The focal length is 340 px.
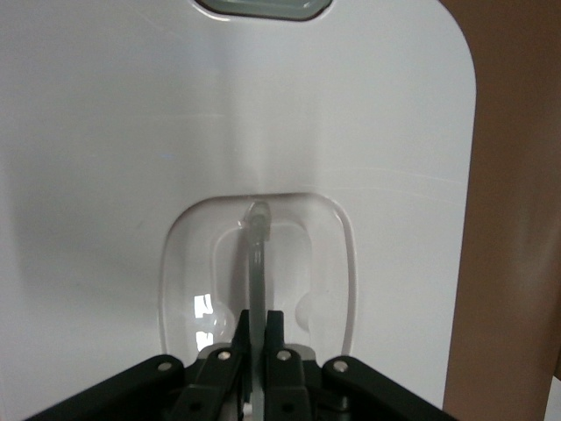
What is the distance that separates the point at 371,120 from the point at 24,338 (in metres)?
0.21

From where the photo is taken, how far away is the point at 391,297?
194 millimetres

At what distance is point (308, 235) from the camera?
0.570ft

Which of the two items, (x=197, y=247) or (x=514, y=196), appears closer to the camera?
(x=197, y=247)

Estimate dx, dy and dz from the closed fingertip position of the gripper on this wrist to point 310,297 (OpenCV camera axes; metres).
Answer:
(0.025, -0.018, 0.015)

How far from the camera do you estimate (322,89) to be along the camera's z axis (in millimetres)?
158

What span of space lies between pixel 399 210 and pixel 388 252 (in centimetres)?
2.3

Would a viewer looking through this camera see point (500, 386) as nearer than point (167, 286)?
No

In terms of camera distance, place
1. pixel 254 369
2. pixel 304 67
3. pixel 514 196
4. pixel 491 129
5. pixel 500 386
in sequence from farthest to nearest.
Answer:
1. pixel 500 386
2. pixel 514 196
3. pixel 491 129
4. pixel 304 67
5. pixel 254 369

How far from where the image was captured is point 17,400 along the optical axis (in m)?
0.18

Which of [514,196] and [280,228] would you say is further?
[514,196]

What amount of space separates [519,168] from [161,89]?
41.5 cm

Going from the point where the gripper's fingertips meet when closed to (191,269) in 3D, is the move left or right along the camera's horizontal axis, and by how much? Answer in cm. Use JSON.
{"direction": "left", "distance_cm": 3.4}

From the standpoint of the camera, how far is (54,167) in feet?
0.49

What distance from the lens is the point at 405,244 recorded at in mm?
189

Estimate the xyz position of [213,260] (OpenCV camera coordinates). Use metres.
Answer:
(-0.034, 0.022, 0.164)

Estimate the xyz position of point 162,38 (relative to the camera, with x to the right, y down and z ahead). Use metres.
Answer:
(-0.050, -0.073, 0.140)

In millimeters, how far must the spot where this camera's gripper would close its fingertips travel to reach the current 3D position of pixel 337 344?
50

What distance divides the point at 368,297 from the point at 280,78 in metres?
0.12

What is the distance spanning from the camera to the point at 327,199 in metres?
0.17

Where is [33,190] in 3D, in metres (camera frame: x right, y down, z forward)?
(-0.113, -0.011, 0.153)

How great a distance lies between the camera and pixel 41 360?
174mm

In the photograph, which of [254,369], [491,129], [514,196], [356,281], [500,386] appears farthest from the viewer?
[500,386]

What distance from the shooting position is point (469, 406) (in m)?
0.46

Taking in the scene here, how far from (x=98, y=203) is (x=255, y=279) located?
0.256 ft

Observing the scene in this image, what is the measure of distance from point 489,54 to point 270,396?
0.41 m

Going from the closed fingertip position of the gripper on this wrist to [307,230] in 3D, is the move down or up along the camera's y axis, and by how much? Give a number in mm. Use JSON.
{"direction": "up", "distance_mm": 54}
